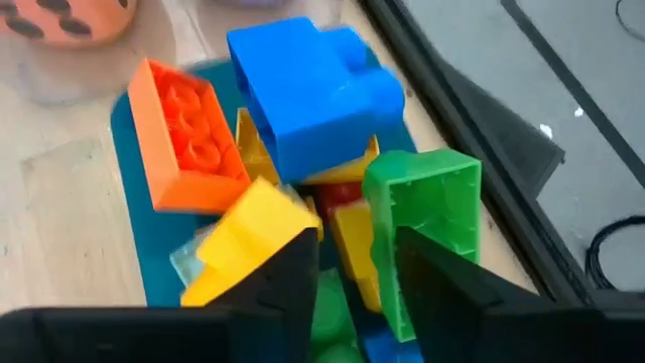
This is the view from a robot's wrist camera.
(1) Would it be false to say the orange brick located at [186, 136] is to the right of the big blue brick located at [307, 91] from the camera's view? Return JSON.
Solution: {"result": "yes"}
(2) With x increasing toward the image's left edge, which of the orange brick located at [186, 136] or the big blue brick located at [307, 91] has the smaller x? Return JSON.
Solution: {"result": "the big blue brick"}
(3) Which of the big blue brick located at [307, 91] or the yellow brick located at [247, 237] has the larger y coordinate if y increases upward in the image? Return JSON.
Solution: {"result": "the big blue brick"}
(4) With y growing downward, would a filter keeping objects whose y is smaller than the y of the yellow brick located at [247, 237] keep the big blue brick located at [307, 91]? Return JSON.
Solution: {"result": "yes"}
